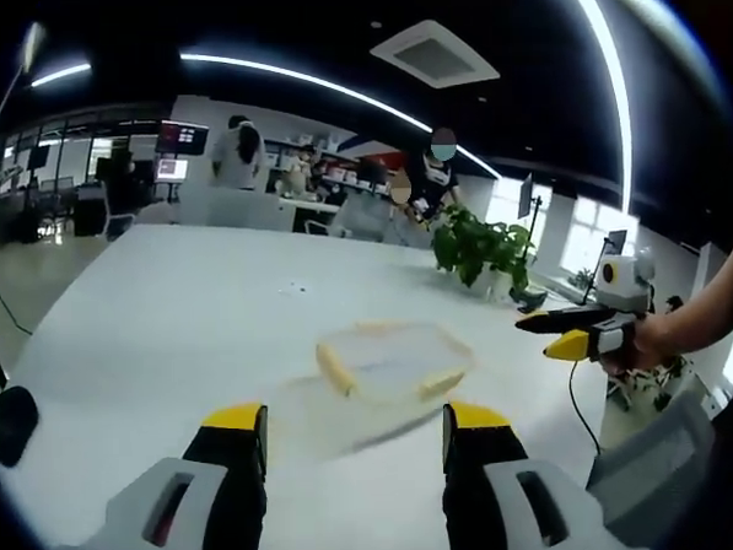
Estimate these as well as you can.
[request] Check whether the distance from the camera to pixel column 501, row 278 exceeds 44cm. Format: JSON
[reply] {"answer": true}
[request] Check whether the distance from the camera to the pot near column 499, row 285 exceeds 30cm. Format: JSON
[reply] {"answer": true}
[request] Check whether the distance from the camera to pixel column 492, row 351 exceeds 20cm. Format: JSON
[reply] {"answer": true}
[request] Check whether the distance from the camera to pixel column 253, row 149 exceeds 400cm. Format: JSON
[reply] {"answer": false}
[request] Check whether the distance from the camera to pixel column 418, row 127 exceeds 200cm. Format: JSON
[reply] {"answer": true}
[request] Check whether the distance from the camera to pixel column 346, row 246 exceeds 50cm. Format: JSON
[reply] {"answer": true}
